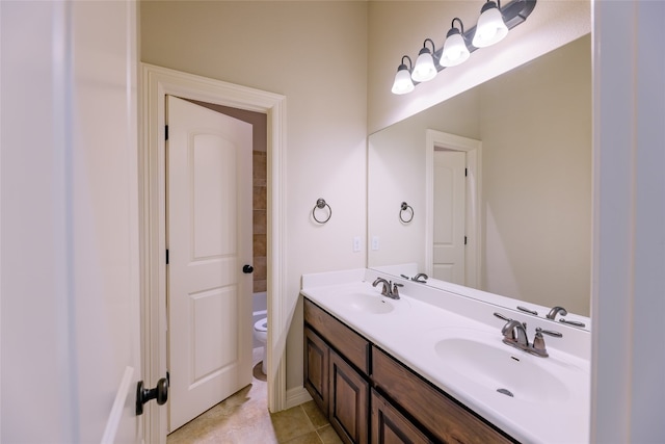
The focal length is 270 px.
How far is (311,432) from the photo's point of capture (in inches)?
63.2

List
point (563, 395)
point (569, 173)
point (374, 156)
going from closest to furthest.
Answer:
1. point (563, 395)
2. point (569, 173)
3. point (374, 156)

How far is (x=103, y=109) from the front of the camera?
15.5 inches

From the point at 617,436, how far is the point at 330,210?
1698 mm

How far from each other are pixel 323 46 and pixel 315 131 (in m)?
0.63

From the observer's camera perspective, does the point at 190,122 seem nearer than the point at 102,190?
No

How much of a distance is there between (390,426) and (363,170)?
5.16ft

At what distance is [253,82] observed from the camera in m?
1.67

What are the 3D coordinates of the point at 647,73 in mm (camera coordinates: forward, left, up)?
(281, -335, 158)

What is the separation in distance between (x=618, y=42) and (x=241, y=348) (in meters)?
2.23

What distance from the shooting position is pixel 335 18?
1934 millimetres

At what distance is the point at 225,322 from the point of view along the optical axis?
1855 millimetres

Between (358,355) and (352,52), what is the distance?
2.06m

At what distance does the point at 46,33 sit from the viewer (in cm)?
24

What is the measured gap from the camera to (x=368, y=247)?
2.07m

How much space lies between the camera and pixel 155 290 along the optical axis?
1454 millimetres

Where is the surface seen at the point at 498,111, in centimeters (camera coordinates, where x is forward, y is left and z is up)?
(125, -78, 52)

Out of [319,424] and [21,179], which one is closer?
[21,179]

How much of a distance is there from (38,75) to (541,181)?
1414 millimetres

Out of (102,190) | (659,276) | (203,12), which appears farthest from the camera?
(203,12)

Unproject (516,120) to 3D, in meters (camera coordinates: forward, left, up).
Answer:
(1.18, -0.82, 0.45)

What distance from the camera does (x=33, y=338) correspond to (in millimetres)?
223

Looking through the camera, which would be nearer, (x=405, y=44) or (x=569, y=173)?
(x=569, y=173)
